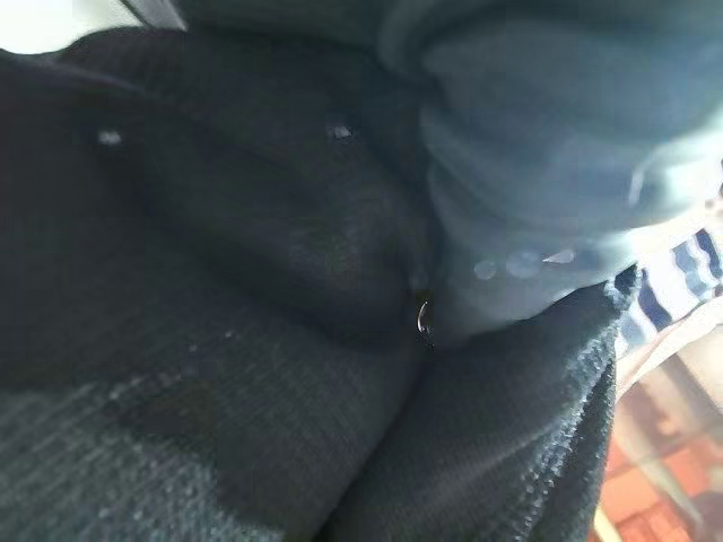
### Say how far pixel x=54, y=163 is from pixel x=626, y=217. Report lengths in m. Digits only.
0.093

### depth of pixel x=54, y=163
Report lengths in m. Digits only.
0.055

### Camera-to-pixel x=151, y=82 range (m)? Digits only.
0.063

### What's the range from the camera to pixel x=125, y=337 (m)? Digits only.
0.055

### what is distance of pixel x=549, y=180 to the camera
Report lengths in m. Digits only.
0.062

### How far off is pixel x=588, y=523 from whoever took this picture (m)? Digits only.
0.072

